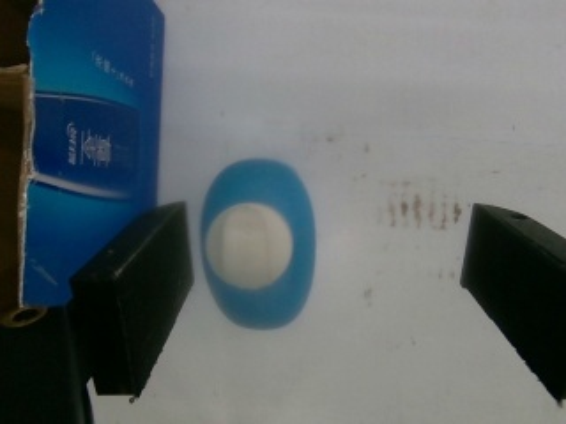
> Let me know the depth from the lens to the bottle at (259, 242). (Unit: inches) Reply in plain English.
In camera coordinates, the bottle at (259, 242) has a depth of 5.4 in.
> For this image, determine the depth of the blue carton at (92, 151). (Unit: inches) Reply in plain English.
The blue carton at (92, 151) appears at a camera distance of 8.7 in.
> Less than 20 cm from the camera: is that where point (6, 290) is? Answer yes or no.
no
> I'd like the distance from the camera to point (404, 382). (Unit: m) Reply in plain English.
The depth of point (404, 382) is 0.338 m.
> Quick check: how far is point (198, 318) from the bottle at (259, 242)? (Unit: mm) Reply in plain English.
Measured in 3D, the distance from point (198, 318) to the bottle at (259, 242) is 229 mm.
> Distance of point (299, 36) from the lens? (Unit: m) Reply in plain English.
In camera coordinates, point (299, 36) has a depth of 0.318 m.
